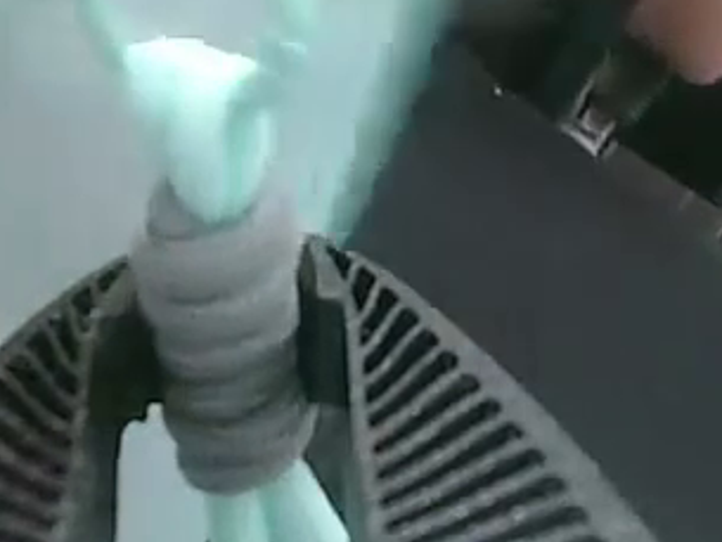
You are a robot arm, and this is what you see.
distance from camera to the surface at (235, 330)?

4.8 in.

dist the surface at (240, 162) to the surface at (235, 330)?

0.8 in.

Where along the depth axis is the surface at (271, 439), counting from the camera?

5.1 in.

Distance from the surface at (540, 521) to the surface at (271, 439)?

1.8 in.

